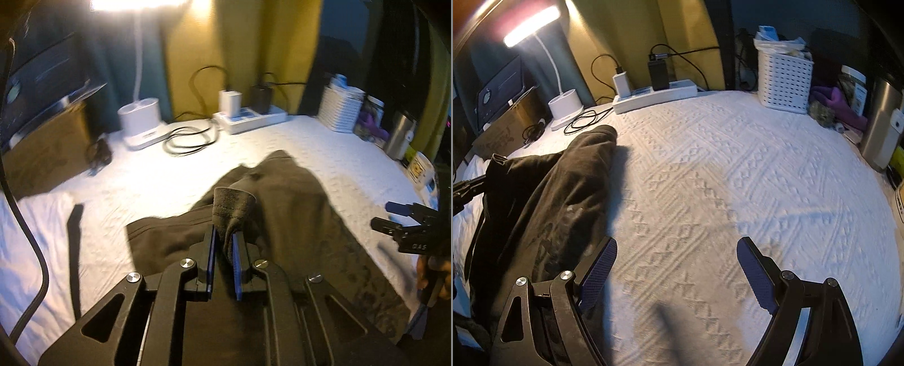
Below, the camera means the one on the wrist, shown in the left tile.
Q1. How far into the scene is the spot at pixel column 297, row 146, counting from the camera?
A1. 13.9 inches

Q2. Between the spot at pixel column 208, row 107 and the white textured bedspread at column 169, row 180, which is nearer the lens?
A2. the white textured bedspread at column 169, row 180

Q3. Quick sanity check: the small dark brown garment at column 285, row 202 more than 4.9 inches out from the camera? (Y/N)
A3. Y

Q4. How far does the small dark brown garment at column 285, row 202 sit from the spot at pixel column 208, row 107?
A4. 12.6 inches

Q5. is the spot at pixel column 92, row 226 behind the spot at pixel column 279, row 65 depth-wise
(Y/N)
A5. N

